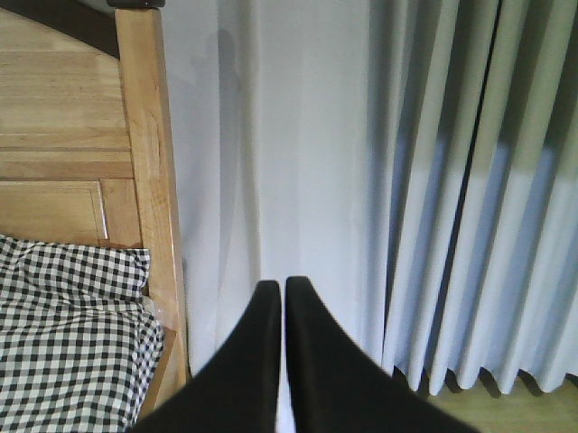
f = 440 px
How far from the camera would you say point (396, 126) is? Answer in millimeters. 972
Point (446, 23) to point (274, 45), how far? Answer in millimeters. 355
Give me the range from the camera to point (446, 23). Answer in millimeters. 908
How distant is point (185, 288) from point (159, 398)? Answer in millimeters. 238
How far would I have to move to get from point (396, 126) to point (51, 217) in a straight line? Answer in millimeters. 722
